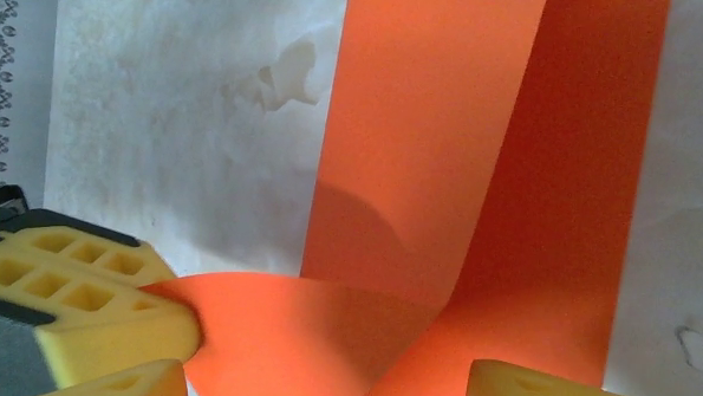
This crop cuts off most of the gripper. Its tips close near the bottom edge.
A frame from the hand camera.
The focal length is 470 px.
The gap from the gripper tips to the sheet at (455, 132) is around 3 in.
